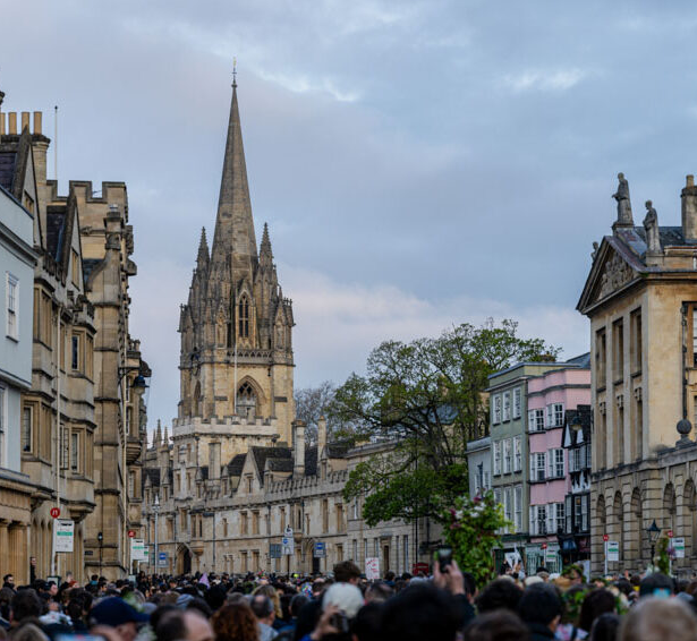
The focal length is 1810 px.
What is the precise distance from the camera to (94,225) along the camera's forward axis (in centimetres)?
6121

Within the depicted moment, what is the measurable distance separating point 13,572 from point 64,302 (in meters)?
9.50

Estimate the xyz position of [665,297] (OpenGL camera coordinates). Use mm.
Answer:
(12566, 919, -72103)

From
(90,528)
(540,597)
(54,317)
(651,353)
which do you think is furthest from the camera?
(651,353)

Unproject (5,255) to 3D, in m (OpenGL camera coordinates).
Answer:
(-7.11, 1.35, -37.46)

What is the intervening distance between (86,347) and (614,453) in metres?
34.2

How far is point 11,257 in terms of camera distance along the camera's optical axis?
1502 inches

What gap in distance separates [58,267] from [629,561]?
35313 millimetres

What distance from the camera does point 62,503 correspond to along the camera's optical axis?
46.4 metres

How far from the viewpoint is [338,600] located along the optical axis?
1039 centimetres

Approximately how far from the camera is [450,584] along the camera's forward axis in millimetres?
12186

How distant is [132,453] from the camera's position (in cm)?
7139

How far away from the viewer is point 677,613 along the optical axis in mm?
6438

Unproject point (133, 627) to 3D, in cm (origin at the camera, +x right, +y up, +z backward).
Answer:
(-119, -170, -999)

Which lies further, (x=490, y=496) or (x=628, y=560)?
(x=628, y=560)

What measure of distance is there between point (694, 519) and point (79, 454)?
85.7 ft

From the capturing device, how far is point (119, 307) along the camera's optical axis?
58.8 m

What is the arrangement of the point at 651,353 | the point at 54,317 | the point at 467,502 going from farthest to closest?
the point at 651,353 → the point at 54,317 → the point at 467,502

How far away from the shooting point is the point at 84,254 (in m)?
60.4

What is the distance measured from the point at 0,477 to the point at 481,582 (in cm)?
1881

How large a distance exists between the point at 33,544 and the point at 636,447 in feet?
123

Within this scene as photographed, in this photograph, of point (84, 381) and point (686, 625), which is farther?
point (84, 381)

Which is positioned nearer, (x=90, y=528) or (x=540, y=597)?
(x=540, y=597)
